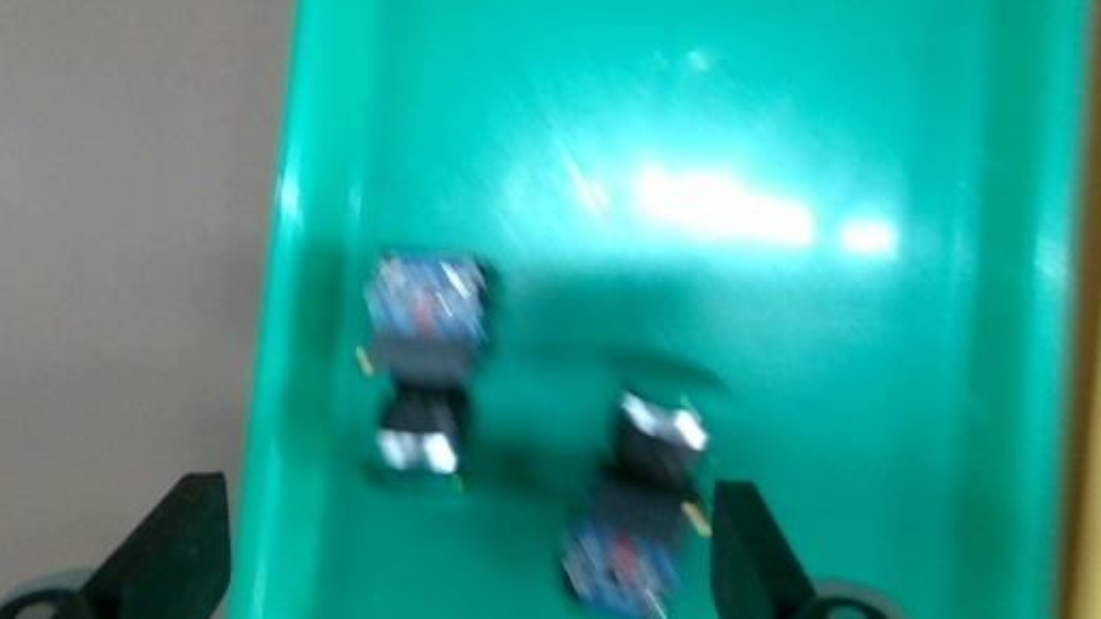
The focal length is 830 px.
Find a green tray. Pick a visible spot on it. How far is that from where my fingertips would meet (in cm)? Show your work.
Where the fingertips would meet: pixel (478, 500), depth ≈ 16.4 cm
Green tray: pixel (720, 58), depth ≈ 28.6 cm
Forward = object depth - fingertip depth = 28.6 - 16.4 = 12.2 cm
Right of the fingertips ≈ 7.6 cm
Down from the fingertips ≈ -10.9 cm
Distance = √(forward² + right² + down²) = √(12.2² + 7.6² + (-10.9)²) = 18.0 cm
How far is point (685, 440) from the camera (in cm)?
25.1
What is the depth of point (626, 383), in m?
0.28
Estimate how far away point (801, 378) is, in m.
0.28
